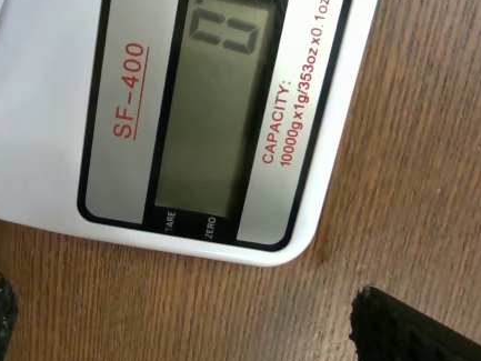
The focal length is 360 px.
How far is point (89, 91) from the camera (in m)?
0.09
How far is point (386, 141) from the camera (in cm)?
10.1
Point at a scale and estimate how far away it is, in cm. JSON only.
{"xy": [112, 109], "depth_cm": 8.7}
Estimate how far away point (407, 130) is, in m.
0.10
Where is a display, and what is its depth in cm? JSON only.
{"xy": [228, 20], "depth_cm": 8.3}
